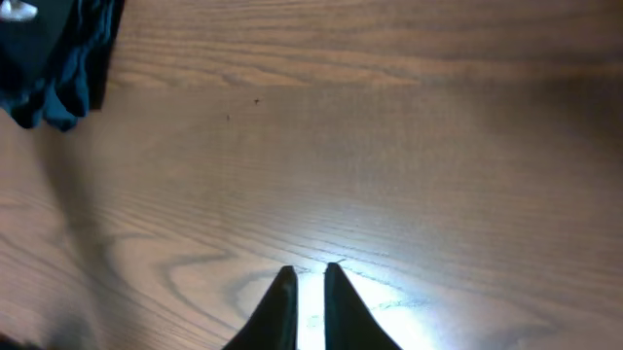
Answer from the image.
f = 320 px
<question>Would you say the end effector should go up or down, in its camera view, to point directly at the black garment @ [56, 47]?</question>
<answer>up</answer>
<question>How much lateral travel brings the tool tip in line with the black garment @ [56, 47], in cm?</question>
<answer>left by 29.5 centimeters</answer>
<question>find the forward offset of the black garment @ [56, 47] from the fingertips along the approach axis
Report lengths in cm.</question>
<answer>approximately 31.8 centimeters</answer>
